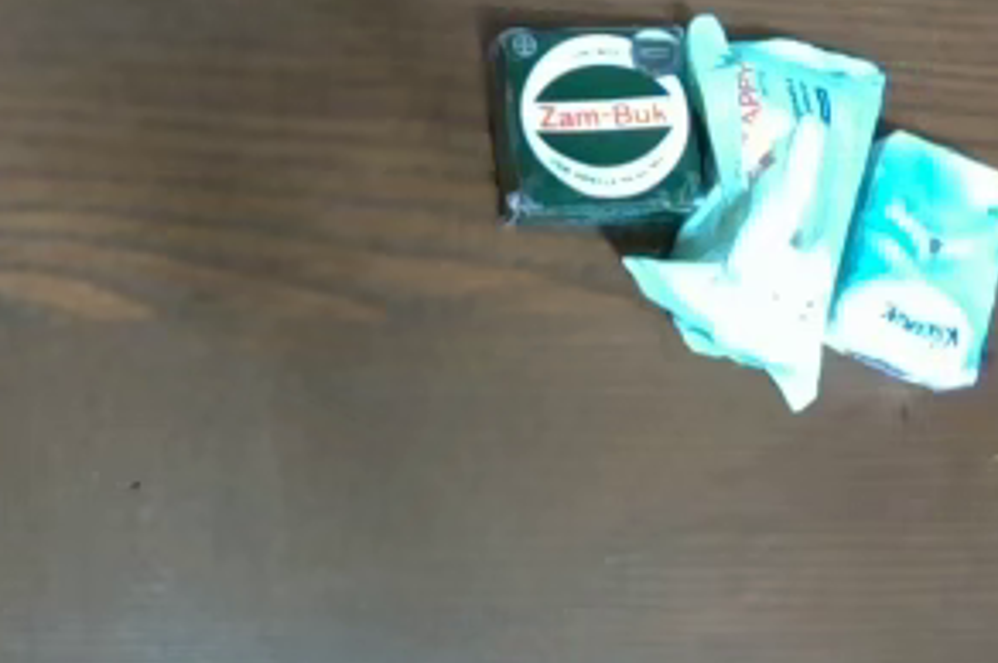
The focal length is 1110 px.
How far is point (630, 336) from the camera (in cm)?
37.8
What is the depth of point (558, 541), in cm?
36.4
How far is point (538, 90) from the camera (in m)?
0.361
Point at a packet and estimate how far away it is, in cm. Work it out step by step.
Position in the image: (938, 217)
Opposite edges: (898, 372), (955, 154)
Span in pixels = √((955 - 898)² + (372 - 154)²) = 225 px
Actual span ≈ 7.7 cm
Distance from the camera = focal length · actual span / span in pixels = 1110 · 7.7 / 225 = 38.0 cm
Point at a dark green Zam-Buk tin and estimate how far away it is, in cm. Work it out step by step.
Position in the image: (603, 148)
Opposite edges: (500, 126), (695, 126)
Span in pixels = 695 - 500 = 195 px
Actual span ≈ 6.4 cm
Distance from the camera = focal length · actual span / span in pixels = 1110 · 6.4 / 195 = 36.4 cm
